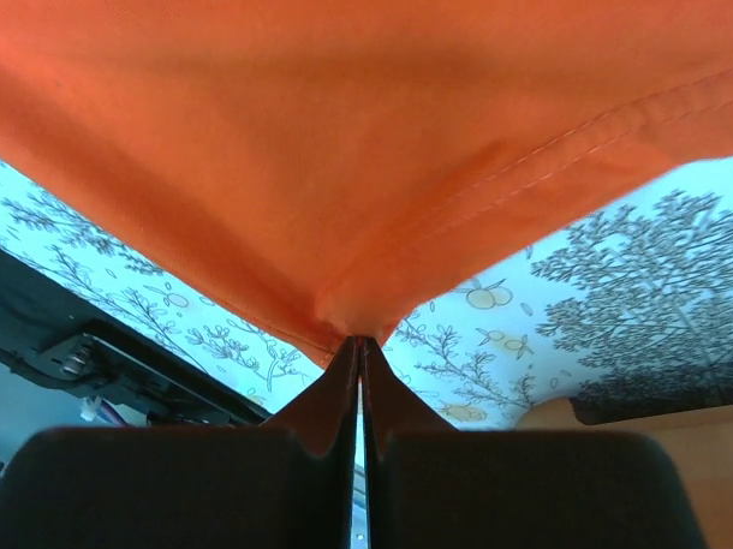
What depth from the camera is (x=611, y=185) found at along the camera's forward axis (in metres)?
0.12

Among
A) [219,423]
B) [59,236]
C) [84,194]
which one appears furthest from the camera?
[219,423]

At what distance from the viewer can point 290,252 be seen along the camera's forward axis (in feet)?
0.51

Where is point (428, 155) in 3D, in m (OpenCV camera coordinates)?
(0.016, -0.031, 0.122)

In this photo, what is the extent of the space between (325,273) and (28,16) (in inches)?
4.01

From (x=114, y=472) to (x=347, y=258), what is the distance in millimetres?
124

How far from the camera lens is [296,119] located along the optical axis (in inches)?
4.72

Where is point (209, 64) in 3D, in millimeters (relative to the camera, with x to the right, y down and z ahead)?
(-37, -50, 112)

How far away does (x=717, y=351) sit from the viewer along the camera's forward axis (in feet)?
0.53

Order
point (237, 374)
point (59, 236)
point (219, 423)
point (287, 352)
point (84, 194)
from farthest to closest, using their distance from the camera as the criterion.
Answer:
point (219, 423)
point (237, 374)
point (287, 352)
point (59, 236)
point (84, 194)

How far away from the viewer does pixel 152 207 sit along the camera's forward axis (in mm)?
149

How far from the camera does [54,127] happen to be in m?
0.13

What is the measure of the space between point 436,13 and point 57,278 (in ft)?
0.62

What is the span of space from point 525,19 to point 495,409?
176 mm

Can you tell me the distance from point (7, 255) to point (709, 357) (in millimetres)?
275

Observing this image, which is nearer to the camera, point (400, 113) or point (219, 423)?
point (400, 113)

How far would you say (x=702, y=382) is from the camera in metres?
0.18

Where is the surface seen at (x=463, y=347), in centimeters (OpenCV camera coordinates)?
(3.8, 2.9, 18.7)

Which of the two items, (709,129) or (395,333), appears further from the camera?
(395,333)

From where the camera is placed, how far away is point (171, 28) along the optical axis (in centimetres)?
10.6

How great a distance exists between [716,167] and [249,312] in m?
0.15

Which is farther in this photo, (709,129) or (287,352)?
(287,352)

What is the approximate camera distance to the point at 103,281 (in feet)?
0.64
